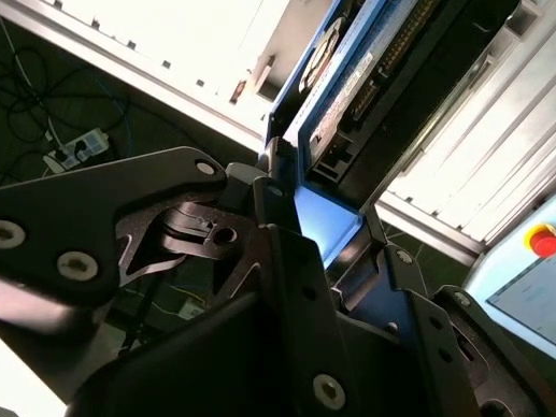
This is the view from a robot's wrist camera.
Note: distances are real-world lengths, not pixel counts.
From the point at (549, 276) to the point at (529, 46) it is 11.0 in.
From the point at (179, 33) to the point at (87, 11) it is 3.7 in.
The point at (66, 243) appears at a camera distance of 2.8 in.
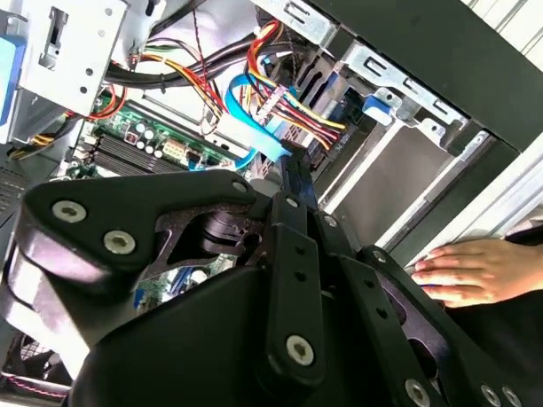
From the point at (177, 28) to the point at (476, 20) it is 9.4 in.
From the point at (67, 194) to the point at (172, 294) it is 16.3 in.
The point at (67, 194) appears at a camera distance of 2.9 in.
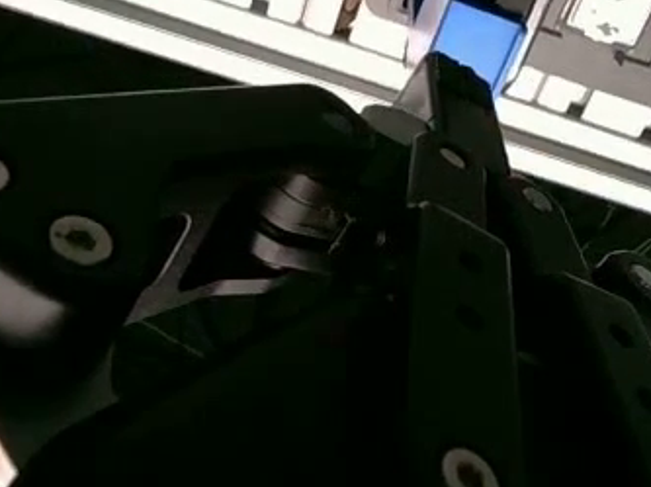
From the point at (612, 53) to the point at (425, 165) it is 10.2 in.
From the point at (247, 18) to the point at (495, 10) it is 7.6 in.
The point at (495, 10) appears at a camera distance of 7.4 in.
